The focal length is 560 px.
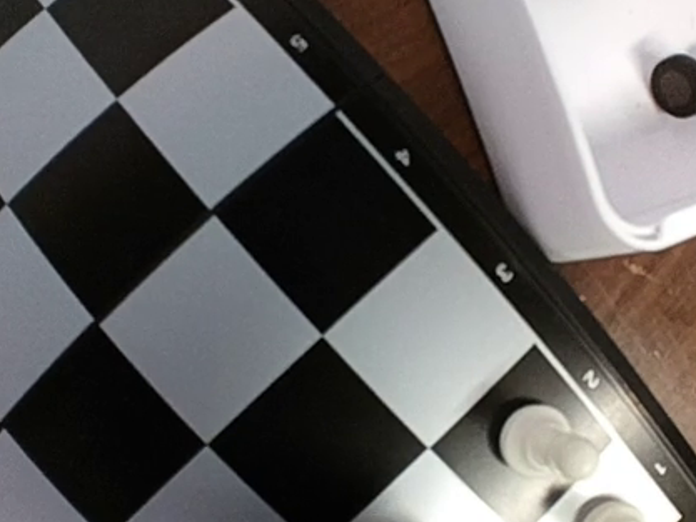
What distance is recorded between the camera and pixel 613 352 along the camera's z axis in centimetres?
11.5

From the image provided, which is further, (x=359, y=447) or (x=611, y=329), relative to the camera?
(x=611, y=329)

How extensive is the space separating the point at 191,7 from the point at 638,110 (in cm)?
11.5

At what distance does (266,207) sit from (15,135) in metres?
0.058

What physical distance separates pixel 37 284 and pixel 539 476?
0.367 ft

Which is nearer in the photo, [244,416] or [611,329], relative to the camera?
[244,416]

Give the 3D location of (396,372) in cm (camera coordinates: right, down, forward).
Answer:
(0.9, 2.2, 10.9)

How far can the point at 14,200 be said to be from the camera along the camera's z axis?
0.103 m

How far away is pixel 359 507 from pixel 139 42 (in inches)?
4.21

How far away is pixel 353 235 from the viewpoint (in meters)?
0.110

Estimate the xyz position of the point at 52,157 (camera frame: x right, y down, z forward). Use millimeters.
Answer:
(-61, -22, 105)

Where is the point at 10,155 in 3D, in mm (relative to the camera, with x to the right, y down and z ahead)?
(-72, -23, 104)

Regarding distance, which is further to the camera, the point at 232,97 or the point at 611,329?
the point at 611,329

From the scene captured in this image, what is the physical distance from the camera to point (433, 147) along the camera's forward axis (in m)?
0.114

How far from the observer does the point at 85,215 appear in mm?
105

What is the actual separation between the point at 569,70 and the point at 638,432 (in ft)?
0.303

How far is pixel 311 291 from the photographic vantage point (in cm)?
10.9

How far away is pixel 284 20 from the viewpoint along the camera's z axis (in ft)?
0.370

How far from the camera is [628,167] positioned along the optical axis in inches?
5.20

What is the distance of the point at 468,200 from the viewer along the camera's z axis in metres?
0.114

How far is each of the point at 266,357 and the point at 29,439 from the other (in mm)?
54
